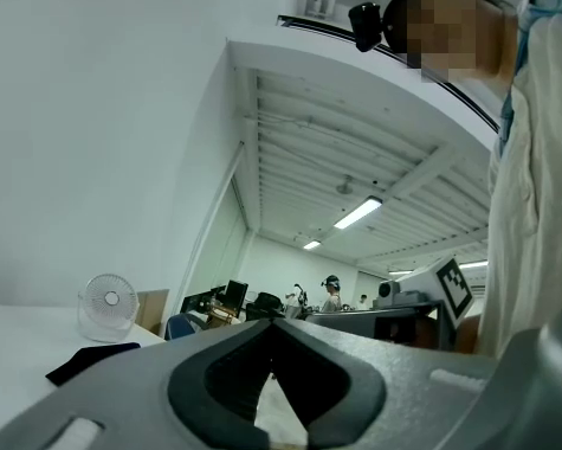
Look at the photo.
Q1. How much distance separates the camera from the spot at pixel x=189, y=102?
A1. 87.7 cm

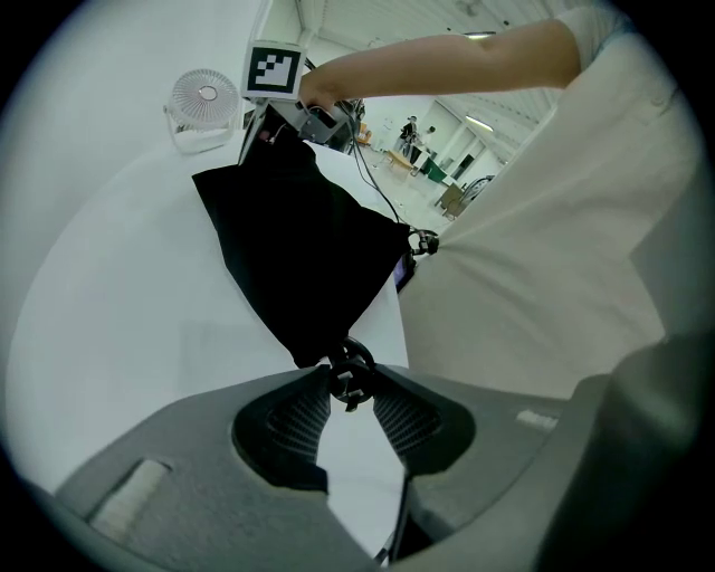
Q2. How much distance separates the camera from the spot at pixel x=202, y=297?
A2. 13.4 cm

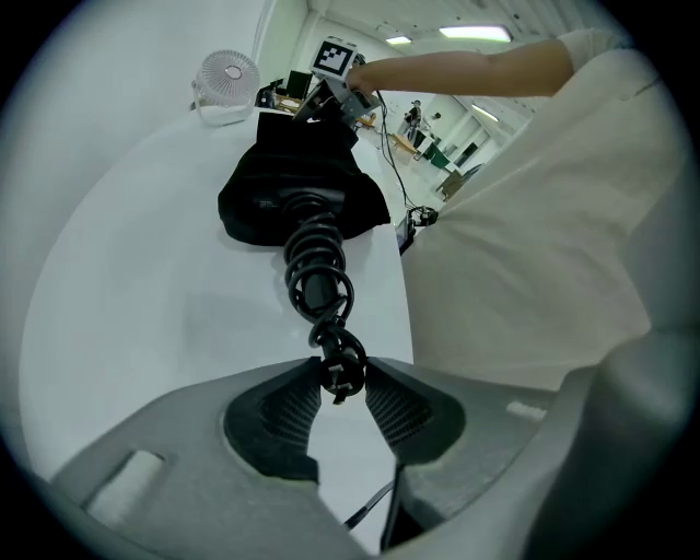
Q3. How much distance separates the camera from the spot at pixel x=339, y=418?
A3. 13.4 cm

